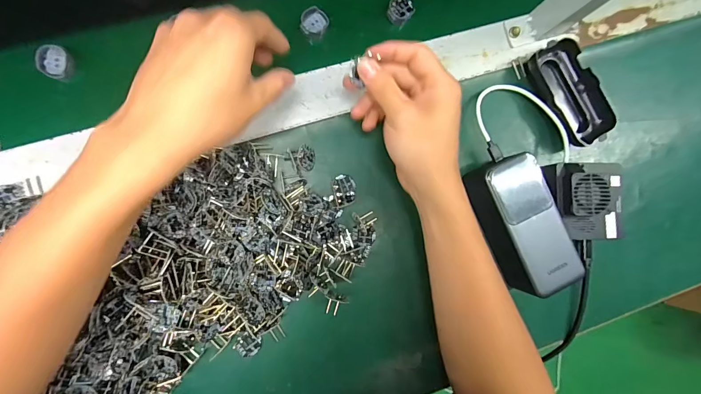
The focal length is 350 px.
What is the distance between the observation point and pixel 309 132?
1.137 ft

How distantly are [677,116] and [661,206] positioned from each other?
107 millimetres

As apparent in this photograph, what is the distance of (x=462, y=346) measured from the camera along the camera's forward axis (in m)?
0.301

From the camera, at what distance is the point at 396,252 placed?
0.355 m

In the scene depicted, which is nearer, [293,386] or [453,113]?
[453,113]

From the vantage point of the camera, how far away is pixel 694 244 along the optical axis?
0.372m

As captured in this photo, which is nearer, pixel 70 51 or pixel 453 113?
pixel 453 113

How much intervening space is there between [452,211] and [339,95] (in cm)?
16.2

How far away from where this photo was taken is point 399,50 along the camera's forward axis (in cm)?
28.2

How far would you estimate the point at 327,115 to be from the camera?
13.72 inches

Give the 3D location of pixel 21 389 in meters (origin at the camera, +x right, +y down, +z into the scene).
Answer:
(-0.199, 0.117, 0.210)

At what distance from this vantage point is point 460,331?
0.989ft

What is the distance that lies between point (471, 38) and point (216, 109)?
285 millimetres

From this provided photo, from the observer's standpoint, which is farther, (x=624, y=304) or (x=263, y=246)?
(x=624, y=304)

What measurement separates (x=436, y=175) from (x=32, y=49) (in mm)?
378

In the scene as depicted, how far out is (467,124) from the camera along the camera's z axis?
365mm

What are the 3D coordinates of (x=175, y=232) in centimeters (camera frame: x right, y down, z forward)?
(-14.9, 3.1, 29.7)

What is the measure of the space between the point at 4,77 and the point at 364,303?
1.295 ft

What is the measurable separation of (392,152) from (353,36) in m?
0.156

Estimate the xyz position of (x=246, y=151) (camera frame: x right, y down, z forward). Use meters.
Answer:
(-0.100, -0.043, 0.332)

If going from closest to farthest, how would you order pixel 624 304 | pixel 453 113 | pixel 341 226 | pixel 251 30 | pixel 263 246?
pixel 251 30
pixel 453 113
pixel 263 246
pixel 341 226
pixel 624 304

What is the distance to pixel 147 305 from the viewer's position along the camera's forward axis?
0.288m

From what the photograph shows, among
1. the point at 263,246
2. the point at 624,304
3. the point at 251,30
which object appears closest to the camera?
the point at 251,30
